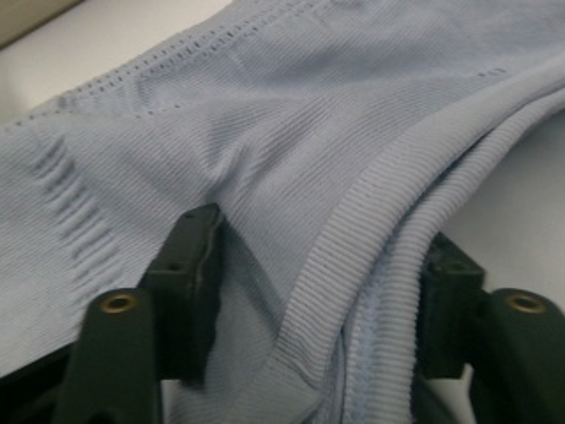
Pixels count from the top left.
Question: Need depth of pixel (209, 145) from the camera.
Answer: 113 millimeters

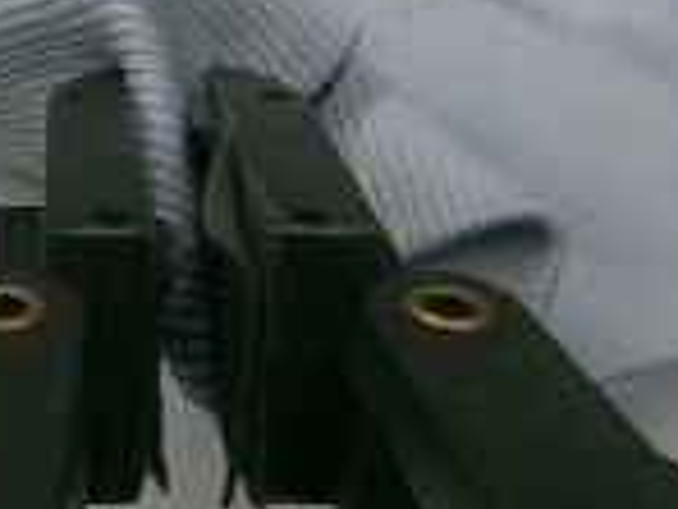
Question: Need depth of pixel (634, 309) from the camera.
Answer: 191 millimeters

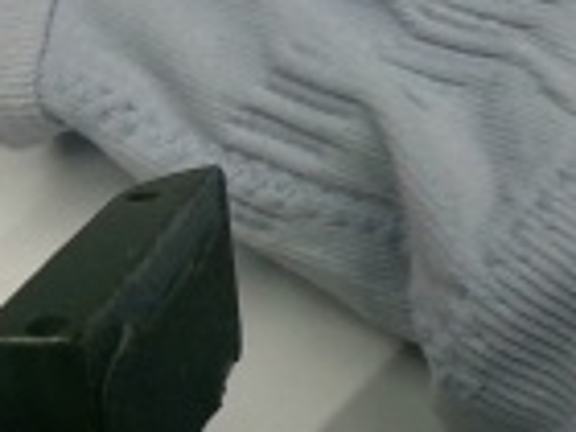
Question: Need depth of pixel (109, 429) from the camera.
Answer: 72 millimeters

